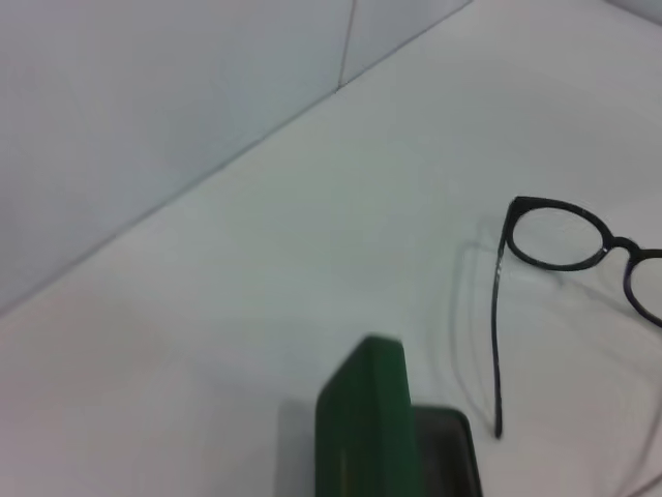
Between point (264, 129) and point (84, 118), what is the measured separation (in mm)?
164

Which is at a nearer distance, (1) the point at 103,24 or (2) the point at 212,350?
(1) the point at 103,24

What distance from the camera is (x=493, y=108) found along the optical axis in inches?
21.08

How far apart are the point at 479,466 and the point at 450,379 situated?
4.9 centimetres

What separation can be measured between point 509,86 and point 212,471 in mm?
421

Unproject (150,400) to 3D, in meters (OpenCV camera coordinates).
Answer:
(-0.087, 0.074, 0.318)

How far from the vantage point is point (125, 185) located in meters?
0.36

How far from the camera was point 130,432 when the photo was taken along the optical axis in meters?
0.31

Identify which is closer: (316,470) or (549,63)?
(316,470)

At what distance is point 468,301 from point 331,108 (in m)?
0.20

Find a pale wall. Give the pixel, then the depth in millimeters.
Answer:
(155,105), 344 millimeters

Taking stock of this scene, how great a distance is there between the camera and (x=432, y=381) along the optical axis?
1.146 feet

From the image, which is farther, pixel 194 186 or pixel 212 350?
pixel 194 186

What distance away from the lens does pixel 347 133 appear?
0.48m

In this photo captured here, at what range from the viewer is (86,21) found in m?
0.28

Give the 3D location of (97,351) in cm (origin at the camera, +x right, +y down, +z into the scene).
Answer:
(-11.8, 5.2, 33.1)

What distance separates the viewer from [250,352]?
344 millimetres

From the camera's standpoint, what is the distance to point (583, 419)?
34.7cm
